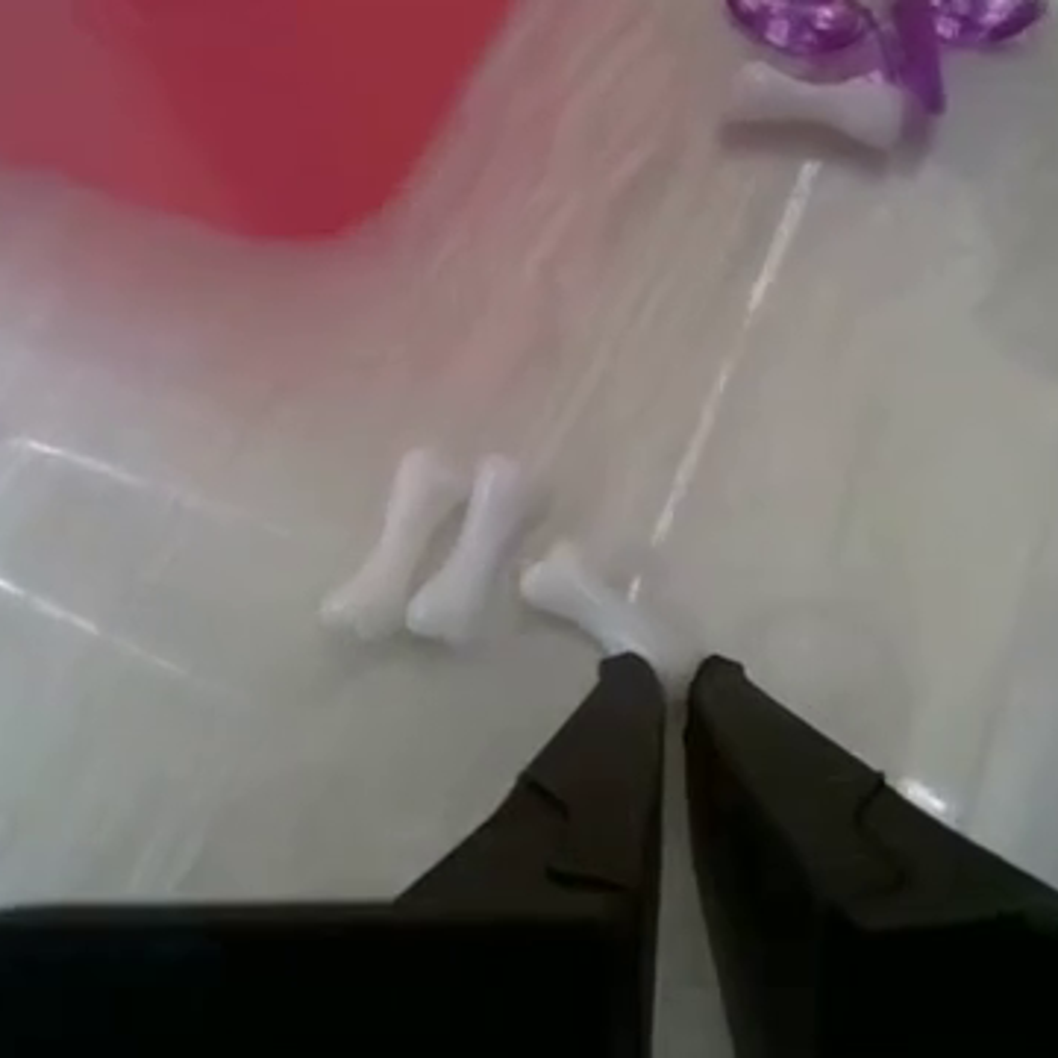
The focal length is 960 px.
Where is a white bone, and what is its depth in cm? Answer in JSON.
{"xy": [365, 603], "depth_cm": 11.9}
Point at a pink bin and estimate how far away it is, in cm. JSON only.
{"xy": [242, 113], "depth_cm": 11.5}
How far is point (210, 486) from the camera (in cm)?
12.7
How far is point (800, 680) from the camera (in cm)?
11.2
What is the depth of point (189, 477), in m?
0.128
